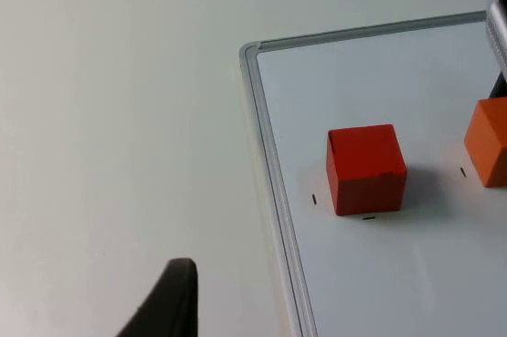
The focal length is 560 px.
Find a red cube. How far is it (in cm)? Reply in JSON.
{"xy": [366, 169], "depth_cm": 41.0}
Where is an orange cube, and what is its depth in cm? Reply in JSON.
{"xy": [491, 142], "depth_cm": 43.0}
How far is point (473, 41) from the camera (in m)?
0.573
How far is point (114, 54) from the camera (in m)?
0.615
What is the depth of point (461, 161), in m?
0.473
